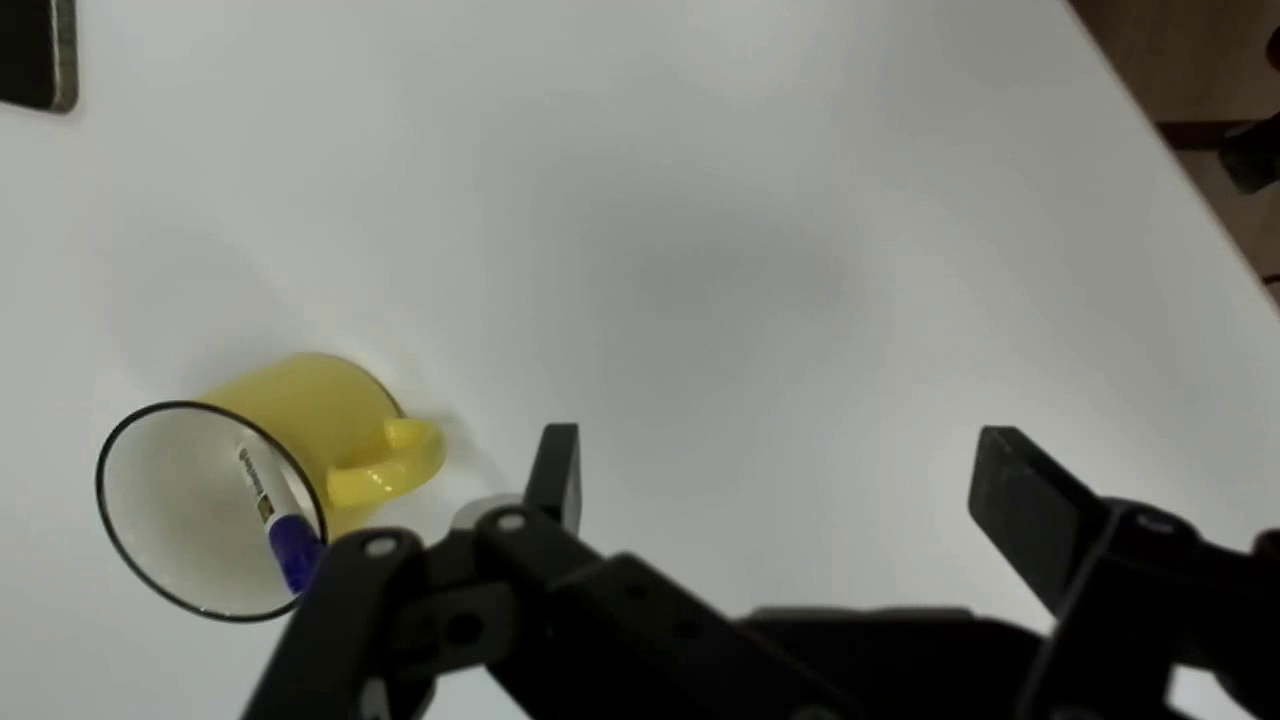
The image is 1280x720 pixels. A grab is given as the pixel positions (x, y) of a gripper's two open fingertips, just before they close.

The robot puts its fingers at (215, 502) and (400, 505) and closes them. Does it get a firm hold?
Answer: Yes

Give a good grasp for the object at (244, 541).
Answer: [[209, 365], [353, 548]]

